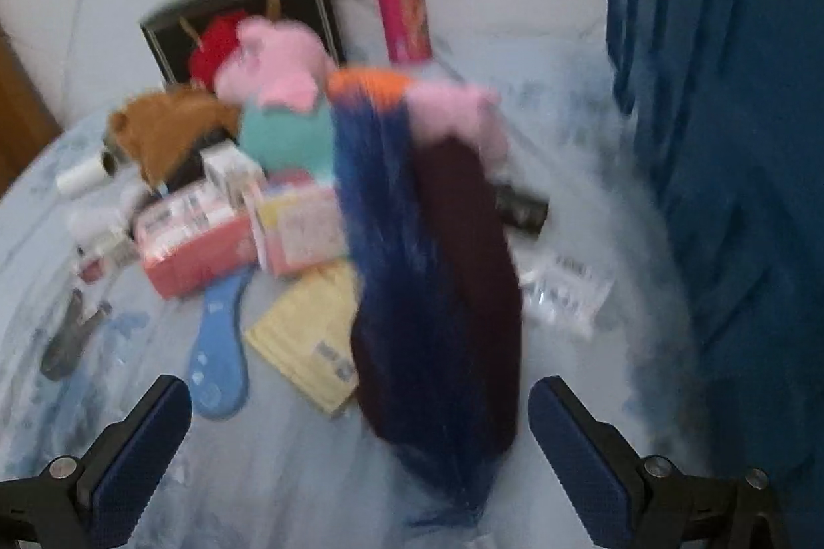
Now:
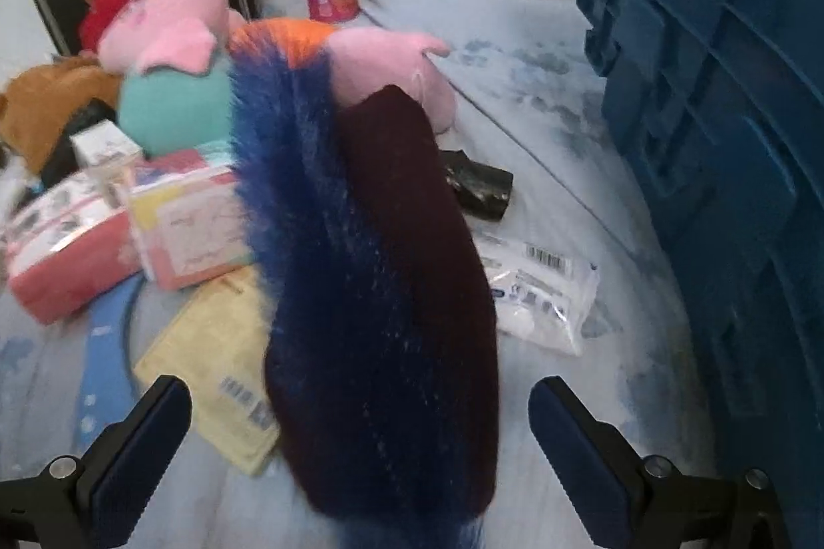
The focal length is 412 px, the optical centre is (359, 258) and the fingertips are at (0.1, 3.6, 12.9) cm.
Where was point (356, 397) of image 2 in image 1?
[410, 370]
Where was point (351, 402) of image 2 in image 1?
[406, 373]
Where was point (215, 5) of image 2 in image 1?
[317, 57]
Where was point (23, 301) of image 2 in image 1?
[152, 279]
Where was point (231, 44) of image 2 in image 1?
[330, 89]
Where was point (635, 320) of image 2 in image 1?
[644, 318]
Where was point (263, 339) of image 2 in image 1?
[351, 315]
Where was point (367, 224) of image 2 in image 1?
[431, 238]
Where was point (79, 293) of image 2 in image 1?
[199, 276]
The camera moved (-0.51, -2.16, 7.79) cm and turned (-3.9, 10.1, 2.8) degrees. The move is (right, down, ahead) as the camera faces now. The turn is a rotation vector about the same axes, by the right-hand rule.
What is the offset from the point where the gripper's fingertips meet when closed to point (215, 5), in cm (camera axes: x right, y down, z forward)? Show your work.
Same point in image 1: (317, 57)
Lens distortion: too large to triangulate
Depth ≈ 23.8 cm
Right of the camera ≈ -10.1 cm
Down from the camera ≈ -17.9 cm
Offset = (right, down, depth) - fingertips = (-10.1, -17.9, 23.8) - (0.1, 3.6, 12.9) = (-10.2, -21.5, 10.9) cm
If I closed now, would that point be between the fingertips? no
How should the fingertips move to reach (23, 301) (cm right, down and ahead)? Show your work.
Same point in image 1: (152, 279)
Lens distortion: too large to triangulate
Depth ≈ 20.3 cm
Right of the camera ≈ -22.1 cm
Down from the camera ≈ 2.8 cm
Offset = (right, down, depth) - fingertips = (-22.1, 2.8, 20.3) - (0.1, 3.6, 12.9) = (-22.2, -0.8, 7.4) cm
If I closed now, would that point be between the fingertips? no
